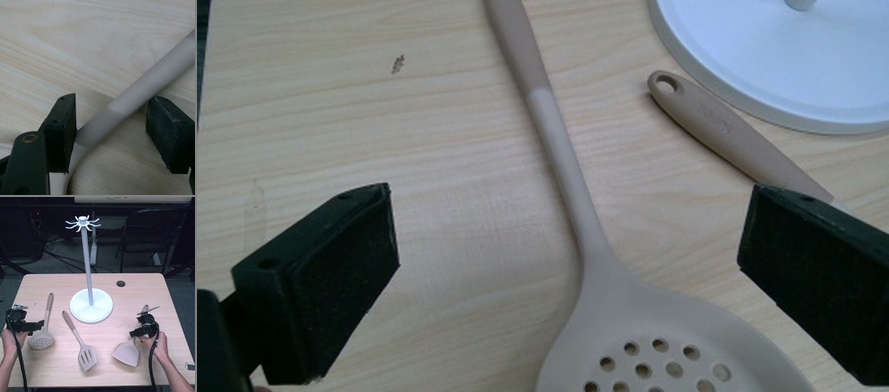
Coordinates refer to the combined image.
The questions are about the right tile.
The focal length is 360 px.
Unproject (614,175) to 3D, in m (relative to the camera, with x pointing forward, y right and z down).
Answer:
(0.200, 0.040, -0.012)

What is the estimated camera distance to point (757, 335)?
150 mm

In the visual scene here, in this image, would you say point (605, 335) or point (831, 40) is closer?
point (605, 335)

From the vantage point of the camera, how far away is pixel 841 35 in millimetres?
243

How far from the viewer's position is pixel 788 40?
0.238m

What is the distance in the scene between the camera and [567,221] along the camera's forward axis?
187 millimetres

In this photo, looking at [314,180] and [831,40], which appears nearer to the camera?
[314,180]

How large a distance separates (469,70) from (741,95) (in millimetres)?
171

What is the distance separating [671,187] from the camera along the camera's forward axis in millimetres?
200

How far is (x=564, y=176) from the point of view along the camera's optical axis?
7.15 inches

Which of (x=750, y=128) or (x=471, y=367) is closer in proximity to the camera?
(x=471, y=367)

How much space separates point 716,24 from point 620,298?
19.8 centimetres

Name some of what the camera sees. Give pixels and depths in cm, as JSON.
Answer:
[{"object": "beige perforated skimmer spoon", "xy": [581, 238], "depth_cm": 17.4}]

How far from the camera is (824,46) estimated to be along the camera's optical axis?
238 mm

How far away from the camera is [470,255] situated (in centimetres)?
17.7

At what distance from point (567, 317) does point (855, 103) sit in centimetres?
22.4

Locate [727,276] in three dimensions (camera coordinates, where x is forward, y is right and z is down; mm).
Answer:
(181, 95, 41)

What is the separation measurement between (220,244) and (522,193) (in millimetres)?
149
